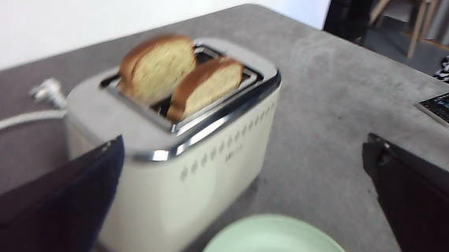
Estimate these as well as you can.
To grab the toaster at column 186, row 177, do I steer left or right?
Left.

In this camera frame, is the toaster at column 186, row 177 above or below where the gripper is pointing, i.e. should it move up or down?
Looks like down.

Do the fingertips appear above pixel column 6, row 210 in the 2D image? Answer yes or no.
Yes.

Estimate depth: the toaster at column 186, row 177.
Depth: 35.2 centimeters.

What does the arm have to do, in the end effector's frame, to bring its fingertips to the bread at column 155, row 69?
Shift 10.3 centimeters left, 6.4 centimeters down and 26.7 centimeters forward.

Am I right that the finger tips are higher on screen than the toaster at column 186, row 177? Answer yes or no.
Yes.

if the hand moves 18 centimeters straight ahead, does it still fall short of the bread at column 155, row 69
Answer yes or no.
Yes

